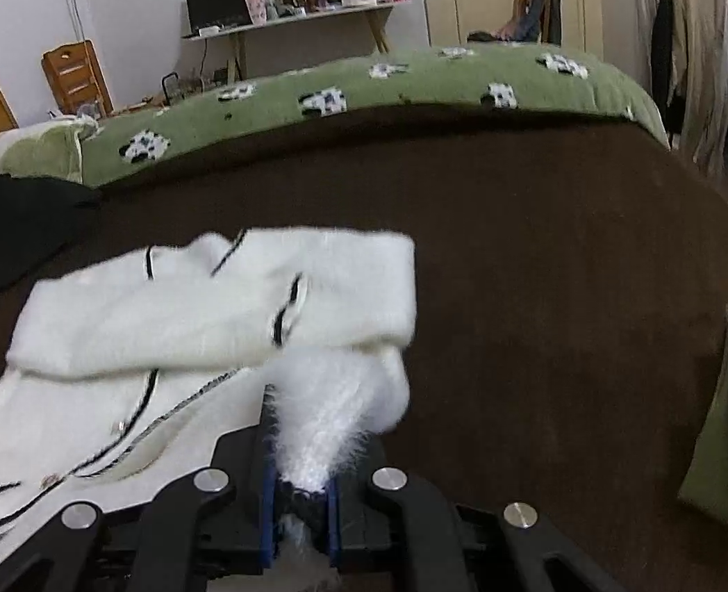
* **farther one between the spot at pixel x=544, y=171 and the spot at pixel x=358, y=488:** The spot at pixel x=544, y=171
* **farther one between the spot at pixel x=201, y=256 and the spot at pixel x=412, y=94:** The spot at pixel x=412, y=94
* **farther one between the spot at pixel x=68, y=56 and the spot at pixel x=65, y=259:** The spot at pixel x=68, y=56
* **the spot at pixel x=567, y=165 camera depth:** 26.9 in
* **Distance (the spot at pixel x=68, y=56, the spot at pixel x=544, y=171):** 86.5 in
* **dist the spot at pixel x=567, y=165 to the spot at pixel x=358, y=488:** 29.9 in
